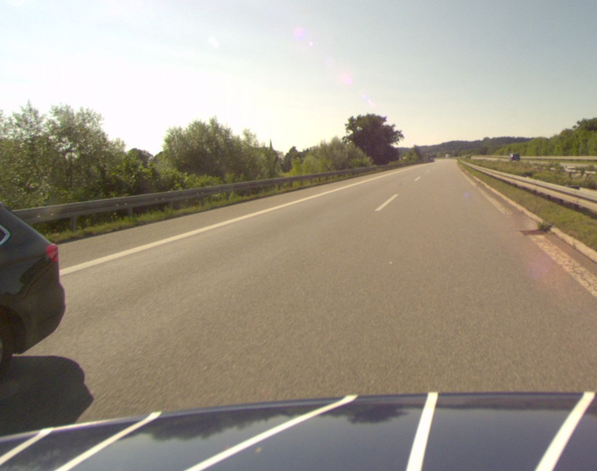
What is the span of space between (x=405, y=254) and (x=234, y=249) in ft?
11.6

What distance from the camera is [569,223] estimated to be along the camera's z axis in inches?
337

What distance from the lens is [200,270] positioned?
322 inches

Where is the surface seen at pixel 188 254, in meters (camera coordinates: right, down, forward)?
(-1.83, 0.29, 9.66)

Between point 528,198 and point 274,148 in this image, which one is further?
point 274,148

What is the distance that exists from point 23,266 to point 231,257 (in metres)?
4.74

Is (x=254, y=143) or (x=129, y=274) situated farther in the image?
(x=254, y=143)

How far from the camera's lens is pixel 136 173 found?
20652 millimetres

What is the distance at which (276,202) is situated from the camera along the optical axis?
19876 mm

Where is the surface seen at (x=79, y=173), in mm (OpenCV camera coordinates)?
(-8224, -2680, 21736)

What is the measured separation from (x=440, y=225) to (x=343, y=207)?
5642 millimetres

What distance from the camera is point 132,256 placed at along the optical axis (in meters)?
9.95

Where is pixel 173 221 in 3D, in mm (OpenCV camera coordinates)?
(-3351, -500, 15372)

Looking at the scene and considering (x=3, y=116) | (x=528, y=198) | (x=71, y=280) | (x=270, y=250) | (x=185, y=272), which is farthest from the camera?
(x=3, y=116)

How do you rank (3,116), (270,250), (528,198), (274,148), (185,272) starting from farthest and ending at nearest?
1. (274,148)
2. (3,116)
3. (528,198)
4. (270,250)
5. (185,272)

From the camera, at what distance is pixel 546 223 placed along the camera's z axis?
354 inches

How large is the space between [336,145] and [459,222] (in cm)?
5116

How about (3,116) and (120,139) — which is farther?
(120,139)

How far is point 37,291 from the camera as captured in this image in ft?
14.3

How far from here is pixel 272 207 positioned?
1773 centimetres

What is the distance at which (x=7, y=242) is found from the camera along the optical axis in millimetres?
4315

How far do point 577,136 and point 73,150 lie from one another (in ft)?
197

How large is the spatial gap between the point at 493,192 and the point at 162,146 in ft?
70.6
